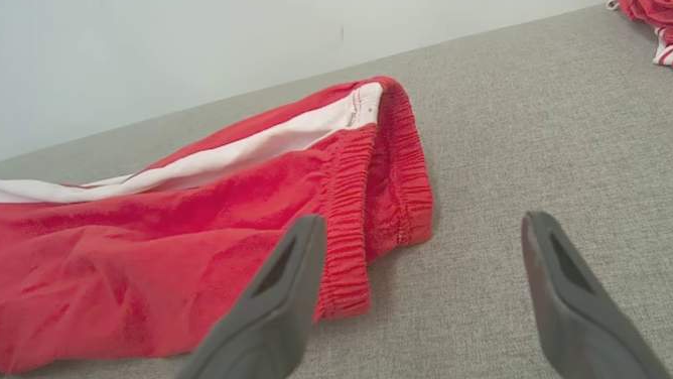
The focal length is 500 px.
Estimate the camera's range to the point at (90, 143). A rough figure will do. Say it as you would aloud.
twenty-two inches
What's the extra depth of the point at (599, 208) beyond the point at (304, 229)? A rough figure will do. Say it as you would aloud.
four inches
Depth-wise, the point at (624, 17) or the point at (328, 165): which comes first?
the point at (328, 165)
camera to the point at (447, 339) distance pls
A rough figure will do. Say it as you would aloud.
eight inches
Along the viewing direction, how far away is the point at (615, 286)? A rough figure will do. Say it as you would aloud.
seven inches
